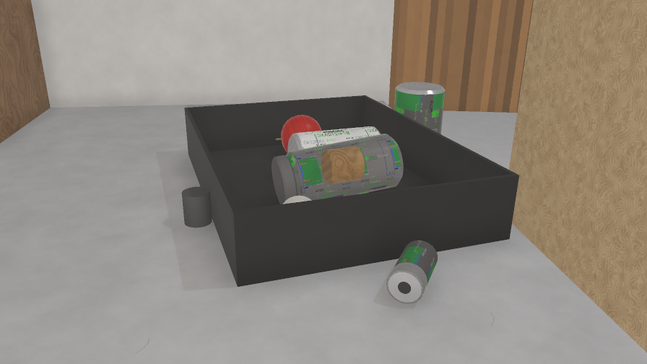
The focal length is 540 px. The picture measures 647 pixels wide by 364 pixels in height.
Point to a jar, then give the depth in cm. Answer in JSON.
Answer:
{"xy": [313, 182], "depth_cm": 61.5}

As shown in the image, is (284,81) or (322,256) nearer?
(322,256)

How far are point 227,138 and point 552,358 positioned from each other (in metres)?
0.59

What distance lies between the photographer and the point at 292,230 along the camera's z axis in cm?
49.3

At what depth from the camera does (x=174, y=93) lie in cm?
113.8

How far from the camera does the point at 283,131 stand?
80.0cm

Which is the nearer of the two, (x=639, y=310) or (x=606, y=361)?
(x=606, y=361)

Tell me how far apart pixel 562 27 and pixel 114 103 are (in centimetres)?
93.4

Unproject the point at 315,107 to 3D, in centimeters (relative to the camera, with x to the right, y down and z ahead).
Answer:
(-1.4, -12.2, 88.4)

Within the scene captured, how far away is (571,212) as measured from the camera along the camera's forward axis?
3.535 feet

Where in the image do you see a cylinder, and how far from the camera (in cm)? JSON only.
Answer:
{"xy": [343, 165], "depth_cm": 58.4}

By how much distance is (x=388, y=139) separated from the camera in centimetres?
65.4

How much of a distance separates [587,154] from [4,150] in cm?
102.0

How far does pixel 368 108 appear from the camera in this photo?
2.932 feet

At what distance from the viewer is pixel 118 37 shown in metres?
1.08

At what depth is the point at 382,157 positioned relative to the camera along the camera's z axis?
0.64 metres

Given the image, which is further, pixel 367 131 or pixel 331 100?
pixel 331 100

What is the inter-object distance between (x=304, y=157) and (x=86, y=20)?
693mm

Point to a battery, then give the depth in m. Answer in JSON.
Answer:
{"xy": [412, 272], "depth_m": 0.460}

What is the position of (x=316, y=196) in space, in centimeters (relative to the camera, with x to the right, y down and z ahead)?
(-0.8, 1.7, 62.5)
